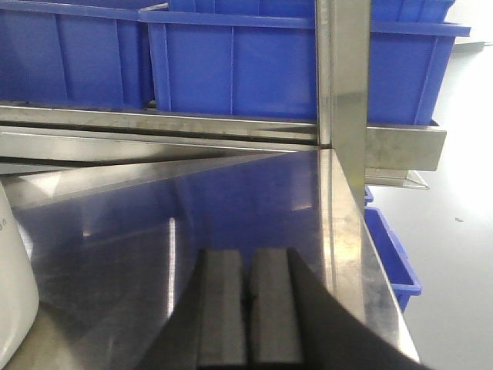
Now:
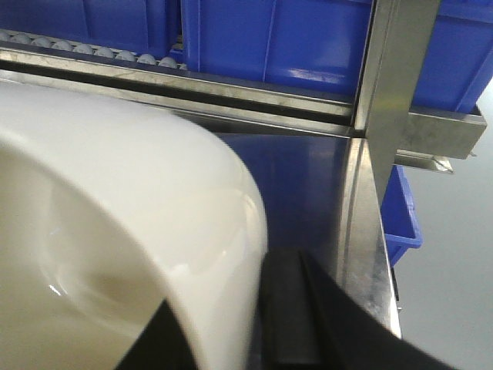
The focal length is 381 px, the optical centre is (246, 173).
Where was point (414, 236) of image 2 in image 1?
[411, 282]
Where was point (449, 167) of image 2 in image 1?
[423, 183]
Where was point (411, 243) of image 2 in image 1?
[411, 290]
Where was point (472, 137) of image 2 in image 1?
[437, 145]
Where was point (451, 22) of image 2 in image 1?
[389, 42]
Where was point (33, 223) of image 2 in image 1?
out of view
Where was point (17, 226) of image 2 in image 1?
out of view
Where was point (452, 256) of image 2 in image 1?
[463, 315]
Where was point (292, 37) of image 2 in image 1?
[251, 69]
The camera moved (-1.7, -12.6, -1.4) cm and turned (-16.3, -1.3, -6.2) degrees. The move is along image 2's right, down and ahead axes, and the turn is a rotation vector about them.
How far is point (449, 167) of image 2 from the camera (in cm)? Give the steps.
Match in image 1: (423, 183)
Lens distortion: small
Corrected for the turn = (423, 183) rotated by (16.3, 1.3, 6.2) degrees = (442, 93)
Parallax in y = 93 − 167 = -74 px
Pixels from centre = 93 − 173 = -80 px
Depth = (focal length × move down − pixels from centre × move ahead) / parallax = (381 × (-12.6) − (-80) × (-1.4)) / (-74) = (-4800.6 − 112) / (-74) = -4912.6 / (-74) = 66.4 cm
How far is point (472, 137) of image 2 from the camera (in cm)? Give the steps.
Match in image 1: (437, 145)
Lens distortion: small
Corrected for the turn = (437, 145) rotated by (16.3, 1.3, 6.2) degrees = (467, 53)
Parallax in y = 53 − 137 = -84 px
Pixels from centre = 53 − 173 = -120 px
Depth = (focal length × move down − pixels from centre × move ahead) / parallax = (381 × (-12.6) − (-120) × (-1.4)) / (-84) = (-4800.6 − 168) / (-84) = -4968.6 / (-84) = 59.2 cm
